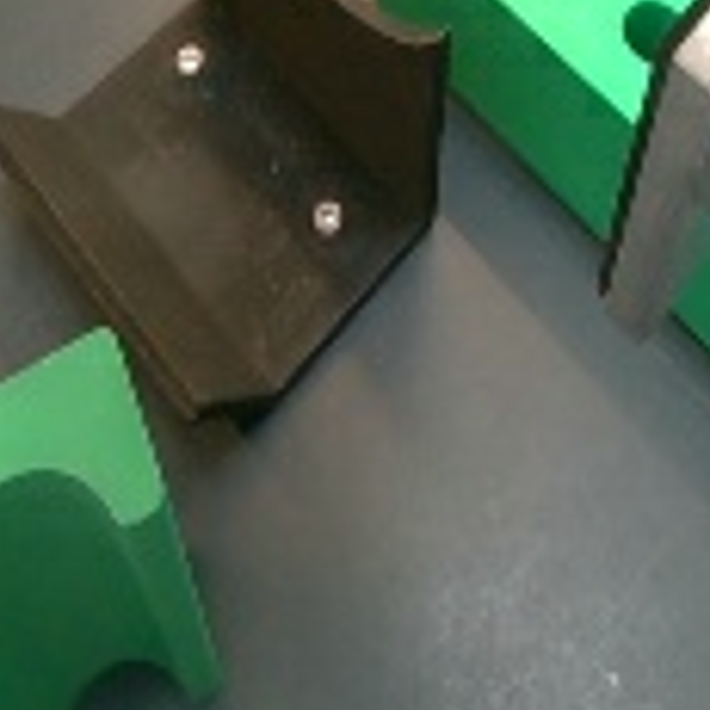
Tell me the distance from the viewpoint to point (x=33, y=484). Answer in inches. -> Roughly 8.0 inches
Tell me the distance from the viewpoint to point (x=663, y=552). Answer in inches. -> Roughly 11.7 inches
Tell me the distance from the viewpoint to point (x=472, y=546). Answer in inches. -> Roughly 11.8 inches
Tell me the distance from the viewpoint to point (x=645, y=595). Answer in inches. -> Roughly 11.5 inches
Tell me the distance from the viewpoint to point (x=342, y=132). Answer in inches. -> Roughly 13.6 inches
Tell me the distance from the viewpoint to point (x=157, y=27). Answer in inches. -> Roughly 14.8 inches
